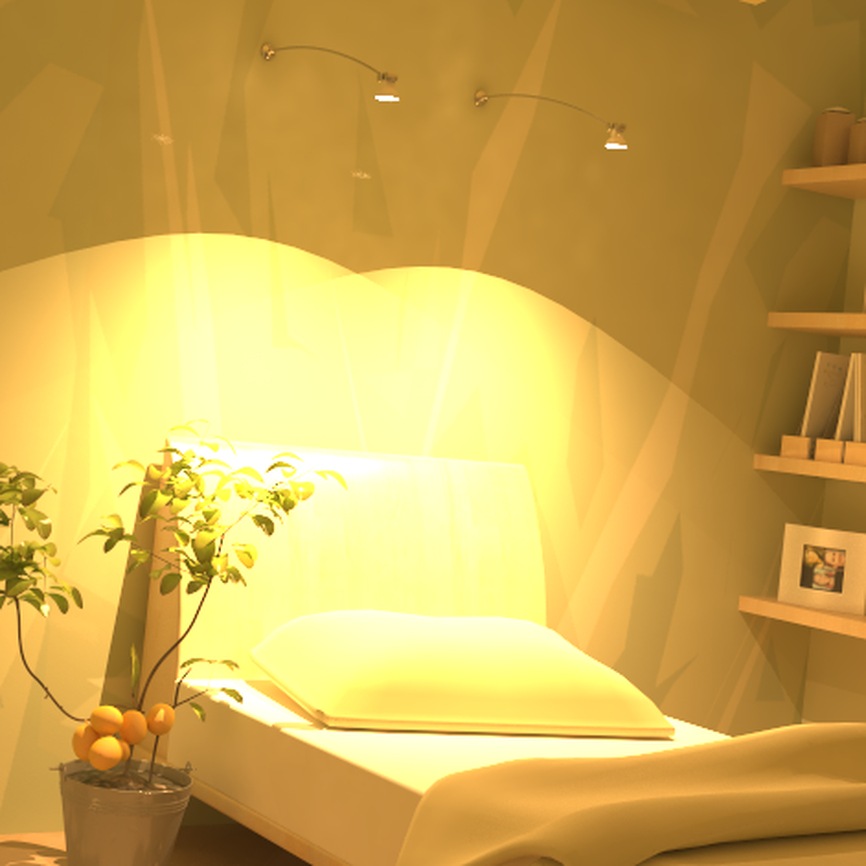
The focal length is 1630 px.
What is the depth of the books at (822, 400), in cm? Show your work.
Edges: (836, 353), (816, 438)
Actual size ≈ 24.1 cm
Apparent size = sqrt((836 - 816)^2 + (438 - 353)^2) = 87 px
Depth = focal length * actual size / apparent size = 1630 * 24.1 / 87 = 451.5 cm
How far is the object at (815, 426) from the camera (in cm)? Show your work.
Edges: (818, 385), (818, 460)
Actual size ≈ 21.2 cm
Apparent size = 460 - 385 = 75 px
Depth = focal length * actual size / apparent size = 1630 * 21.2 / 75 = 460.7 cm
